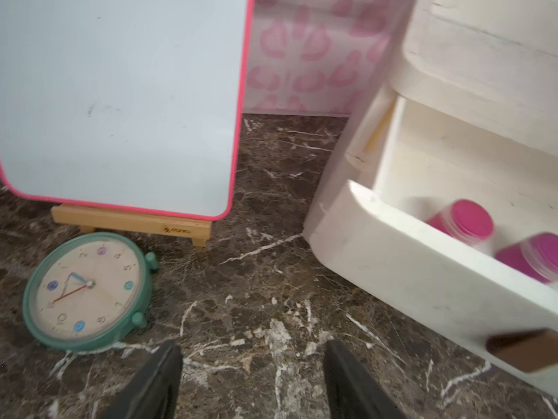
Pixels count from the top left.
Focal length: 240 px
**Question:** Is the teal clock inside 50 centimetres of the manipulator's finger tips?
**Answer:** Yep

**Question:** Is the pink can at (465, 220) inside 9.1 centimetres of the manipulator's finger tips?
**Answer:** Nope

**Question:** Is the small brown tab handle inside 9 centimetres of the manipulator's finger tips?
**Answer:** Nope

